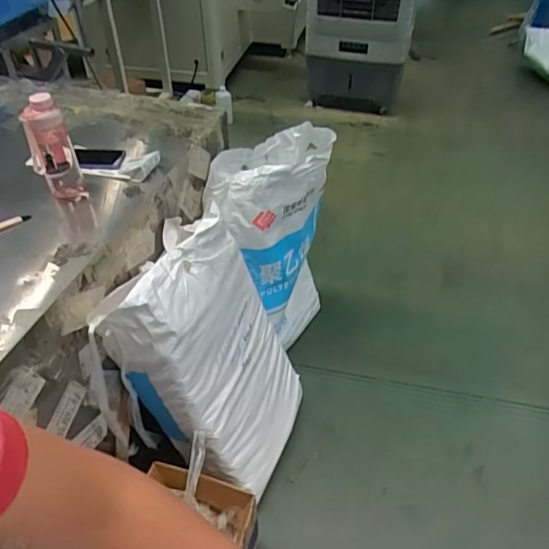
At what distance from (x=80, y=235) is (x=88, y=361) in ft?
0.878

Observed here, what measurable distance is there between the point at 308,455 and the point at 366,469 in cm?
18.3

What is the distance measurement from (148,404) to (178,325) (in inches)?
10.45

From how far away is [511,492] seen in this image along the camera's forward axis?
1499 mm

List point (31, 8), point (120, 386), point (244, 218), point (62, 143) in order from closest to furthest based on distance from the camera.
point (62, 143)
point (120, 386)
point (244, 218)
point (31, 8)

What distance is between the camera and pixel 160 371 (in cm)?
110.2

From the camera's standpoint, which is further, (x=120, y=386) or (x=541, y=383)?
(x=541, y=383)

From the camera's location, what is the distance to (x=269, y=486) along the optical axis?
4.750 ft

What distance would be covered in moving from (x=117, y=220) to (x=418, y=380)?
117.1cm

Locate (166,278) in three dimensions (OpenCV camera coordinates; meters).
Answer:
(-0.233, 0.009, 1.068)

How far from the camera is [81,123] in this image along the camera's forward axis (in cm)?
140.5

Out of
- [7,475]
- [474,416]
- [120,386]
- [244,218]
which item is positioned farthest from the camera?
[474,416]

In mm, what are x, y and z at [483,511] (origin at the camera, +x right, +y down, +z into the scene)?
(616, 698, 1461)

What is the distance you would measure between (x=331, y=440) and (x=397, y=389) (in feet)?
0.983

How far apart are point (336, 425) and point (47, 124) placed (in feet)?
4.017

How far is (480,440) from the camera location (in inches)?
63.23

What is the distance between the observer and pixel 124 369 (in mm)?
1116

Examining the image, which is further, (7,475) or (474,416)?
(474,416)

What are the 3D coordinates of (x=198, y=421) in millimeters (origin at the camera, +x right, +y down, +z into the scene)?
(-181, 353, 1191)

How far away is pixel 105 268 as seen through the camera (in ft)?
3.376

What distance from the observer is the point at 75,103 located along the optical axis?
149.8 cm

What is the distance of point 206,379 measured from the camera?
1184mm

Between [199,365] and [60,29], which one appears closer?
[199,365]
